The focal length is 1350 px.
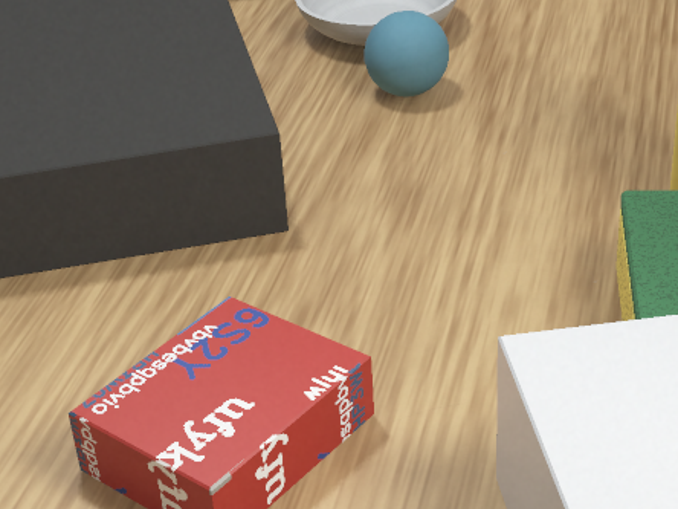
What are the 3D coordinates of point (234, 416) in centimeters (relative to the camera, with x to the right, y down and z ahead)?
(-3.5, 5.4, 44.9)

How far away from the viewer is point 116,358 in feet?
1.721

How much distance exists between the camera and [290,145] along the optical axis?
661mm

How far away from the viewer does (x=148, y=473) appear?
44.0cm

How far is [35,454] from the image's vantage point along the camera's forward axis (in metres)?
0.479

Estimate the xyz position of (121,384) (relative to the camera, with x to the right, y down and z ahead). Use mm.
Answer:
(-76, 45, 466)

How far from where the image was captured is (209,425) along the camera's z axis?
0.445 meters

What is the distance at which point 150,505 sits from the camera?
0.449 meters

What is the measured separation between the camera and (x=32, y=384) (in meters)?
0.514

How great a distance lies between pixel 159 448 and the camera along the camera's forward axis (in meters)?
0.437

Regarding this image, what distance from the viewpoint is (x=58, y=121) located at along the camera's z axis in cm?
58.9
